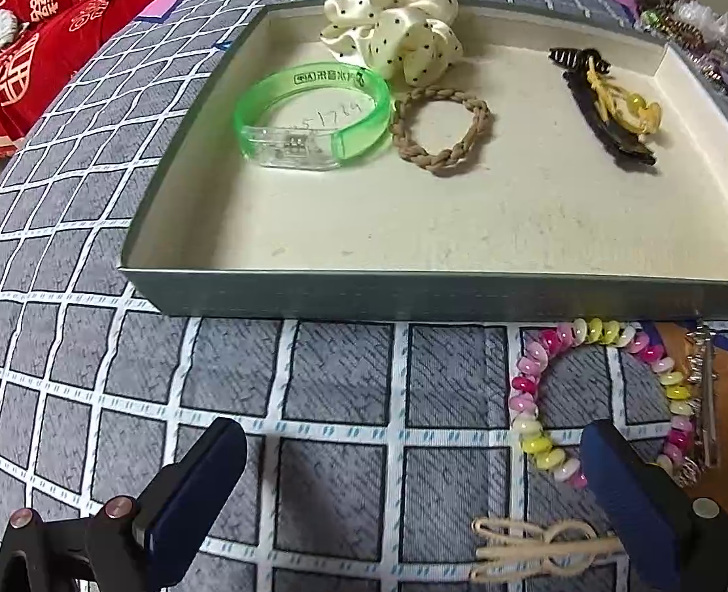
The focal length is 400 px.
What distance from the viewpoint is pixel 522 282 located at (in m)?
0.106

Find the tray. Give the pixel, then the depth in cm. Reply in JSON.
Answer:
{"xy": [474, 297], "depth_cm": 11.7}

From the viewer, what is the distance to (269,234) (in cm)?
15.7

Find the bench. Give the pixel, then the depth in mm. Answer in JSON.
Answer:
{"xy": [343, 382], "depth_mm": 130}

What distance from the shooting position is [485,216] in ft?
0.501

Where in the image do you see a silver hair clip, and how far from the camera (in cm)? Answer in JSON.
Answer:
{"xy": [708, 395], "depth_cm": 10.7}

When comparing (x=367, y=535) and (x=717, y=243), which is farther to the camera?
(x=717, y=243)

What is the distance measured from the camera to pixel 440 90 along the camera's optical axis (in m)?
0.187

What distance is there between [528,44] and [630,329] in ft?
0.679

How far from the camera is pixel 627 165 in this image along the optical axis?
0.164 meters

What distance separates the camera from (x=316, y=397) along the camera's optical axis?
127 mm

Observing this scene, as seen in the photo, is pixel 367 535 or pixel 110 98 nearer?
pixel 367 535

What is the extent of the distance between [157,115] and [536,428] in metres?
0.265

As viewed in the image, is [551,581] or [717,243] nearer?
[551,581]

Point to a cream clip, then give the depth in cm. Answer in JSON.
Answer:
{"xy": [539, 556], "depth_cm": 9.5}

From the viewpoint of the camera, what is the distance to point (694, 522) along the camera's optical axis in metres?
0.049

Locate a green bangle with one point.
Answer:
(314, 117)

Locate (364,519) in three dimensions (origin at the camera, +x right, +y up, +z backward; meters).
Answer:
(-0.002, -0.067, -0.108)

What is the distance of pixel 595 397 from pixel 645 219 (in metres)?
0.091

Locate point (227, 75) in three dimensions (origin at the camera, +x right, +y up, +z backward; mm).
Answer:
(-74, 114, -181)

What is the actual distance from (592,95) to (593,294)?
0.140 m

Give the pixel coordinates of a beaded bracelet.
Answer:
(598, 395)

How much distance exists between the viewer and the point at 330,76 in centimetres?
19.7
